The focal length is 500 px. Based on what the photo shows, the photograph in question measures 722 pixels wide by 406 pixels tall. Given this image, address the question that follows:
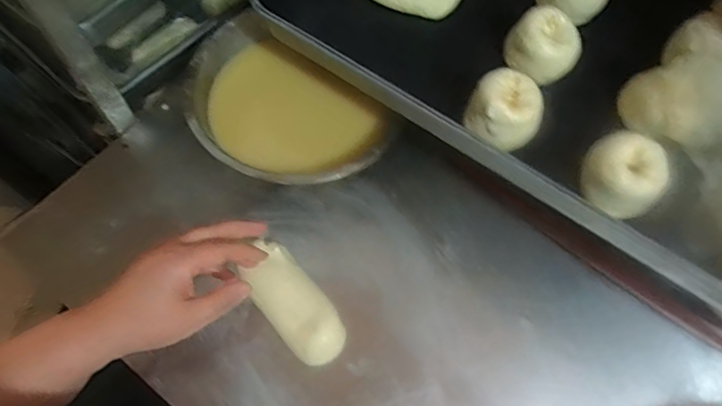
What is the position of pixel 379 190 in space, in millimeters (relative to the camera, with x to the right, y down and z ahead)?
(20, -14, 542)

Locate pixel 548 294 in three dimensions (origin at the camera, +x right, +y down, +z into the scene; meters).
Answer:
(0.186, 0.091, 0.501)

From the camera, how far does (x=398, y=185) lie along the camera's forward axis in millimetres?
543

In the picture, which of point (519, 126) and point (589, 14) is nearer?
point (519, 126)

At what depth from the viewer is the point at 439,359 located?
478 mm

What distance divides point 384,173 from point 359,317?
155 millimetres

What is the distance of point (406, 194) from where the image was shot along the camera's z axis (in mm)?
541

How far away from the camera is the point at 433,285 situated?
0.51 meters

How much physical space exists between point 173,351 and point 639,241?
408 mm

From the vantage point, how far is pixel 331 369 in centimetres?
46.9

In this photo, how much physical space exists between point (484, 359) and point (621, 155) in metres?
0.22

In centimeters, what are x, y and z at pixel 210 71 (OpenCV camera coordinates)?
(-16.1, -14.1, 53.8)

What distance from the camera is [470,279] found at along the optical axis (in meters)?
0.52

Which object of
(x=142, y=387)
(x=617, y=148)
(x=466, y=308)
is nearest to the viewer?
(x=617, y=148)

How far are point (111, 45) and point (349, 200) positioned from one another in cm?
38.4

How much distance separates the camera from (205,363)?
465mm

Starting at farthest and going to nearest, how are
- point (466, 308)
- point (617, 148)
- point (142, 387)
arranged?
point (466, 308) → point (142, 387) → point (617, 148)

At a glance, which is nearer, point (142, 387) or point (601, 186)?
point (601, 186)

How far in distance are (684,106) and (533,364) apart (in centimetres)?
26.2

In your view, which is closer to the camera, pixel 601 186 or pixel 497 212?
pixel 601 186

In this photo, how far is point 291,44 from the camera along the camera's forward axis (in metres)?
0.42

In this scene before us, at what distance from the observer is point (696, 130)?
431mm

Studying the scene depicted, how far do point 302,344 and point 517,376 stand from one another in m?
0.20
